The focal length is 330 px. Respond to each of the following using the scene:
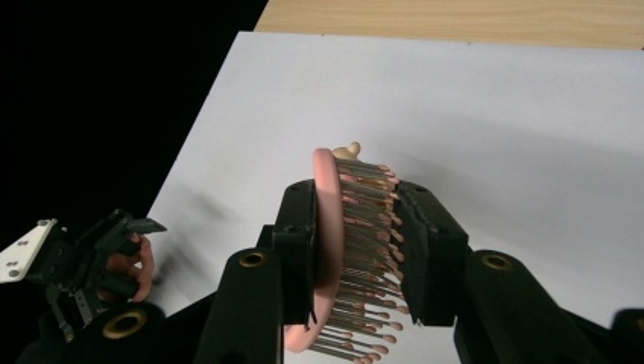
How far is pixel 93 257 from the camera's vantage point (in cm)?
37.4

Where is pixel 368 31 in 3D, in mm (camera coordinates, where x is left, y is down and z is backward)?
(-60, -195, -424)

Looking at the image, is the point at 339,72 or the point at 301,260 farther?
the point at 339,72

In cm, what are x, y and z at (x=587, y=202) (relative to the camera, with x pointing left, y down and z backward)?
(-18.5, 1.4, -22.8)

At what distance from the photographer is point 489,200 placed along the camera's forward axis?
264 millimetres

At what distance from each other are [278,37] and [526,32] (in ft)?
1.08

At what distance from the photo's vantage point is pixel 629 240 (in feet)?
0.69

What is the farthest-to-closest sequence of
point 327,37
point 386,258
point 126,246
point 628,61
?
point 327,37, point 126,246, point 628,61, point 386,258

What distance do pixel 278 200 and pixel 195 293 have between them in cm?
17.4

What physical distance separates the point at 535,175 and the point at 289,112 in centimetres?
28.6

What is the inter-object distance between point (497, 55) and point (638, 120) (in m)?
0.12

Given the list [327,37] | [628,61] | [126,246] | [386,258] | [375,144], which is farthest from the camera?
[327,37]

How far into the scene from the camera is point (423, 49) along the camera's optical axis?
1.124 ft

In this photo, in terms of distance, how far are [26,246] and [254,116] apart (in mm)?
292

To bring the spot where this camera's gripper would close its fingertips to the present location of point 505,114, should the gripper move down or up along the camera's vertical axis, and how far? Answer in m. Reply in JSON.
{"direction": "up", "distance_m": 0.063}

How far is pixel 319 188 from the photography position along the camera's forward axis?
0.10 meters

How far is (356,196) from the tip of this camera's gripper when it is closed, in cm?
0.4

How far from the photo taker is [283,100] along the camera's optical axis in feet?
1.47

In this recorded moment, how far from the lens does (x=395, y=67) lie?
0.36m

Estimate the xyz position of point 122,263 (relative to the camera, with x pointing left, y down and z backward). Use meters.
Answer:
(0.254, 0.104, -0.418)

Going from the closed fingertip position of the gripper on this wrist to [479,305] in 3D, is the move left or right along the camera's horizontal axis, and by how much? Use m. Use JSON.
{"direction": "right", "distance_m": 0.020}

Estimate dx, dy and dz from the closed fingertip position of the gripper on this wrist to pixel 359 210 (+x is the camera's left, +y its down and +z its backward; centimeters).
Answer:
(-0.4, 0.3, 0.1)

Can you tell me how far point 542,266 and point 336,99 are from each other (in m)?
0.26

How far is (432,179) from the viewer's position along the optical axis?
0.30 metres

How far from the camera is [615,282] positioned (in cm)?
20.8

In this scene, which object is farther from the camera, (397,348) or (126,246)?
(126,246)

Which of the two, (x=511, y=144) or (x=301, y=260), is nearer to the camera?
(x=301, y=260)
